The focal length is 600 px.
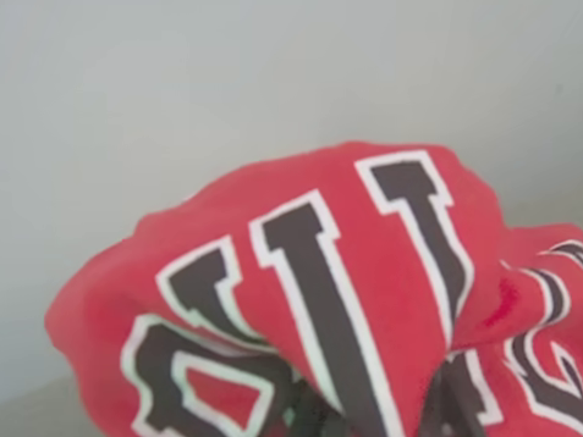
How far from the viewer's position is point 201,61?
0.46 meters

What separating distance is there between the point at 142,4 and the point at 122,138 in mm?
109

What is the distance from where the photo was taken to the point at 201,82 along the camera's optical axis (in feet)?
1.55

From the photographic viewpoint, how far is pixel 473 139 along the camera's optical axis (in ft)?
2.05

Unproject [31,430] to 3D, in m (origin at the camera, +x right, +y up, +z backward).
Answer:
(-0.168, -0.139, -0.410)

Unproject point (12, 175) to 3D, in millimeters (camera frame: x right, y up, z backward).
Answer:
(-201, 30, -478)

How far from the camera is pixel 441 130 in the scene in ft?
1.95

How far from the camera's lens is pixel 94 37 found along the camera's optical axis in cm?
42.3

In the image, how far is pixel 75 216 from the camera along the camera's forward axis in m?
0.52

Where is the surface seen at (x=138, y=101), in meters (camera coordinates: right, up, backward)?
(-0.108, 0.084, -0.467)

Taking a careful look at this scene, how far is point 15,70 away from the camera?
1.387 ft

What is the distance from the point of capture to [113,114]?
0.47 m

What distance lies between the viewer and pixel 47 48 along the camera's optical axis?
41.9 centimetres

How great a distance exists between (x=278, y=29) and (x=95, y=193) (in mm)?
195
